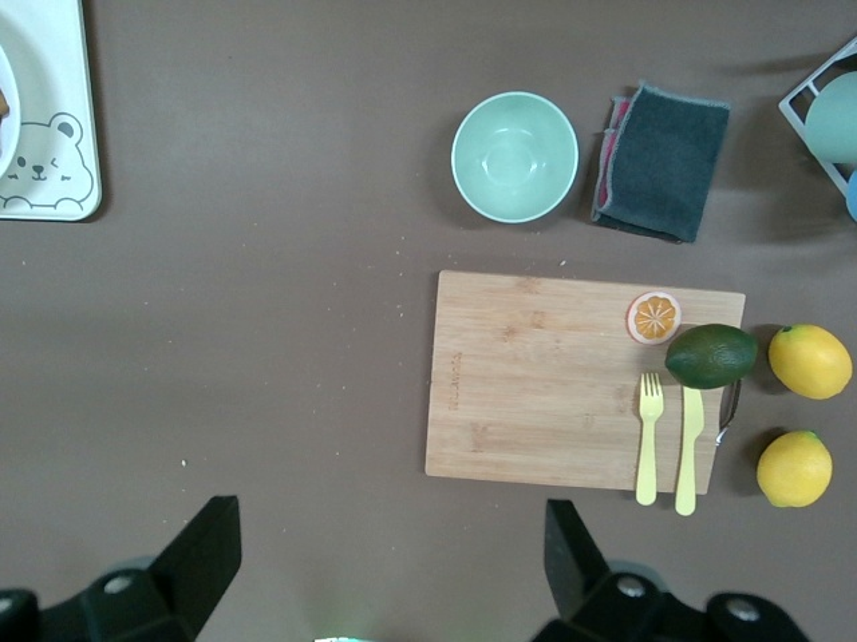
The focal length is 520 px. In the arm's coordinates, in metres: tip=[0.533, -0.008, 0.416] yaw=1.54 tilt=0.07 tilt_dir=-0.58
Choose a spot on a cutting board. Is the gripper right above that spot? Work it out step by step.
Cutting board: pixel (537, 360)
Where the gripper would land: (432, 310)
Offset right in the picture ≈ 0.115 m
Offset up in the picture ≈ -0.054 m
Picture right, in the arm's axes = (cos(yaw), sin(yaw)) = (cos(1.54), sin(1.54)) = (0.031, 1.000)
Picture up, in the arm's axes = (-sin(yaw), cos(yaw)) = (-1.000, 0.031)
Move = offset right × picture right + offset up × picture up = 0.115 × (0.031, 1.000) + (-0.054) × (-1.000, 0.031) = (0.058, 0.113) m
Target = tip + move = (0.533, -0.008) + (0.058, 0.113) = (0.591, 0.105) m
Length of the move = √(0.058² + 0.113²) = 0.127 m
Lined up (within 0.02 m)? 0.127 ≥ 0.02, so no
